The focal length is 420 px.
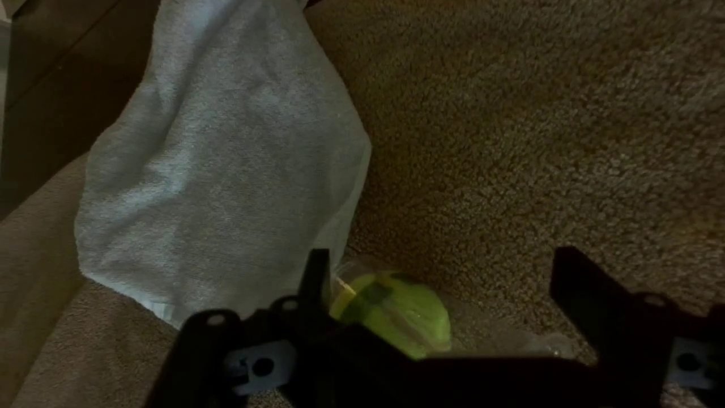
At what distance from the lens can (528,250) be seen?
217 millimetres

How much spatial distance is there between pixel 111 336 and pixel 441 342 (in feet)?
1.206

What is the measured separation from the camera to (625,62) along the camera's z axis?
20.4 centimetres

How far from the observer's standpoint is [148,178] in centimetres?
36.2

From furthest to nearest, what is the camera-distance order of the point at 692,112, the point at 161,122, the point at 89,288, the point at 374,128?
1. the point at 89,288
2. the point at 161,122
3. the point at 374,128
4. the point at 692,112

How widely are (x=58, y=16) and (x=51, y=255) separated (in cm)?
38.7

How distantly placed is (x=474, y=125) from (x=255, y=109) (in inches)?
7.17

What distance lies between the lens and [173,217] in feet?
1.185

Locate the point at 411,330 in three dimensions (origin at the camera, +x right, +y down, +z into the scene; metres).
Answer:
(0.021, 0.058, 0.194)

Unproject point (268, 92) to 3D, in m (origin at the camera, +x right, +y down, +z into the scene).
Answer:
(-0.076, -0.090, 0.325)

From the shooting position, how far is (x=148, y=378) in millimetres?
375

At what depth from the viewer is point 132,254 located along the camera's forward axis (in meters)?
0.356

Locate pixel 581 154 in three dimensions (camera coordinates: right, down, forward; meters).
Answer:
(0.109, -0.026, 0.209)

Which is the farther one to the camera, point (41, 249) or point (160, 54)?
point (41, 249)

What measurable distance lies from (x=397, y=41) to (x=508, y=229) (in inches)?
5.77

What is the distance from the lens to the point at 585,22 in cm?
21.6

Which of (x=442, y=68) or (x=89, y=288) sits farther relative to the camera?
(x=89, y=288)

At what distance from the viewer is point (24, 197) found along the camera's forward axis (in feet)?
1.975

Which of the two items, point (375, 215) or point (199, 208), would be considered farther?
point (199, 208)

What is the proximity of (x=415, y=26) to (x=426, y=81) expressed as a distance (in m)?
0.042

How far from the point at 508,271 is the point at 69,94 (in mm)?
631

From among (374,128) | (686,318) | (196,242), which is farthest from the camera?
(196,242)

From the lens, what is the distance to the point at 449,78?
252 mm
